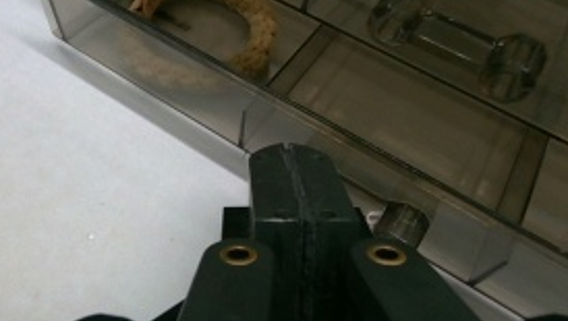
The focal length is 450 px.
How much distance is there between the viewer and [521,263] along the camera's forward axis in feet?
0.419

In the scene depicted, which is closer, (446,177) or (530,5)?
(530,5)

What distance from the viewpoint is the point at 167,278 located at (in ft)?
0.371

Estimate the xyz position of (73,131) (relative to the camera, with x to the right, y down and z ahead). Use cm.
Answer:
(-6.4, -0.9, 13.2)

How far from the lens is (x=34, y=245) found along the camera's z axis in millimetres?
112

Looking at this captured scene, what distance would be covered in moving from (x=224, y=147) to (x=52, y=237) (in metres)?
0.054

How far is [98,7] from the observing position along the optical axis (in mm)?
133

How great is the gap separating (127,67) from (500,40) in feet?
0.353

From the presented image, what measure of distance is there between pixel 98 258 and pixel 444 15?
100 millimetres

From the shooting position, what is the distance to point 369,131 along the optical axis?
5.76 inches

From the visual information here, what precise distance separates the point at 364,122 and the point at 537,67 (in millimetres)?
60

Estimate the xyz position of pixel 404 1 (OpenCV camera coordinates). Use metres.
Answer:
(0.025, -0.033, 0.096)

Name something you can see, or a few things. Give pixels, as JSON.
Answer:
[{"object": "bottom drawer", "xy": [152, 61]}]

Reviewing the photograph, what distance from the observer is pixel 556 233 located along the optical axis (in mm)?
132

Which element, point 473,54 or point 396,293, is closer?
point 396,293

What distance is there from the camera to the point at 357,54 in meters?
0.164

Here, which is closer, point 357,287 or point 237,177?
point 357,287

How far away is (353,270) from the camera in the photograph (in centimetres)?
6.9
